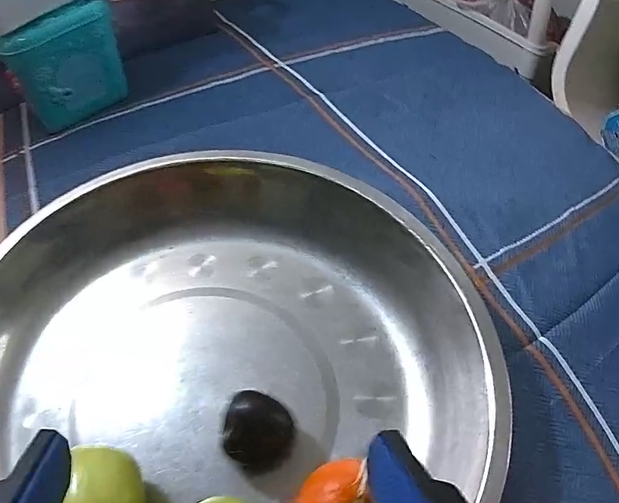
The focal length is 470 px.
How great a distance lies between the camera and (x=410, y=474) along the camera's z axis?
88 millimetres

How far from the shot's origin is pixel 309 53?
36.5 cm

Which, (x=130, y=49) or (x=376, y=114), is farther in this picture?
(x=130, y=49)

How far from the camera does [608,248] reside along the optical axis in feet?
0.815

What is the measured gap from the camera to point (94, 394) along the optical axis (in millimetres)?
179

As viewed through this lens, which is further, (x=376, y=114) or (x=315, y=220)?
(x=376, y=114)

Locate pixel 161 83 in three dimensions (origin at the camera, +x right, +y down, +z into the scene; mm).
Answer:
(-110, -135, 335)

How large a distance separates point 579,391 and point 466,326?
0.079m

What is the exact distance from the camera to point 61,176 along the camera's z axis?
0.858 ft

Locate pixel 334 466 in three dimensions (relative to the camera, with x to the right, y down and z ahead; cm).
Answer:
(1.1, 7.2, 14.6)

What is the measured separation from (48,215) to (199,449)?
0.439 feet

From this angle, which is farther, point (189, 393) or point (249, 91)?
point (249, 91)

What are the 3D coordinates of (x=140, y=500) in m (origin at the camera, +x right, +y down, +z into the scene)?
(-0.057, 0.087, 0.138)

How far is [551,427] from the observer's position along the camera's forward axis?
7.02 inches

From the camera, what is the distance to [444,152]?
0.947 feet

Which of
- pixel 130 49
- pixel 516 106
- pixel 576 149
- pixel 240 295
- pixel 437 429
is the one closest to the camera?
pixel 437 429

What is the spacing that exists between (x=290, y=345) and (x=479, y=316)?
0.269ft

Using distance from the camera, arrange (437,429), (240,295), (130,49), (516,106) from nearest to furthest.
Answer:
(437,429) → (240,295) → (516,106) → (130,49)

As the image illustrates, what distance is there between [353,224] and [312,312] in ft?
0.145

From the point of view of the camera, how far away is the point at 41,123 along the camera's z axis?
31.2 centimetres

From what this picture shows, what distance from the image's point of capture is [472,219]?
25.2cm

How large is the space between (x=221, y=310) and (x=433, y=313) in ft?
0.313

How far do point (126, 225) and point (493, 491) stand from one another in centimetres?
20.2
